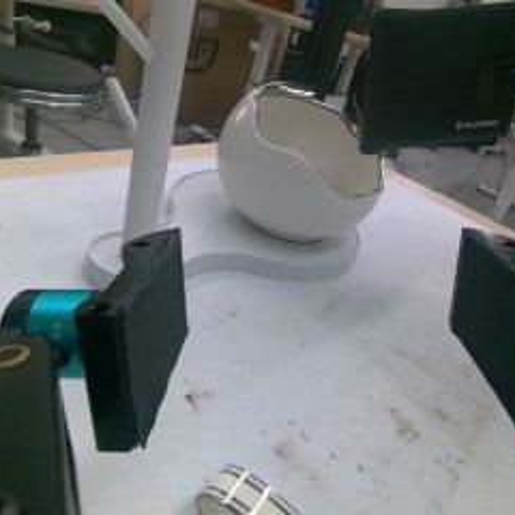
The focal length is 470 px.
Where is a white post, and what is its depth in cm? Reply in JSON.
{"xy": [146, 142], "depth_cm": 25.5}
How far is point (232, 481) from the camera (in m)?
0.18
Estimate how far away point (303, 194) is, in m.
0.32
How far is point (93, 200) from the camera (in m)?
0.37
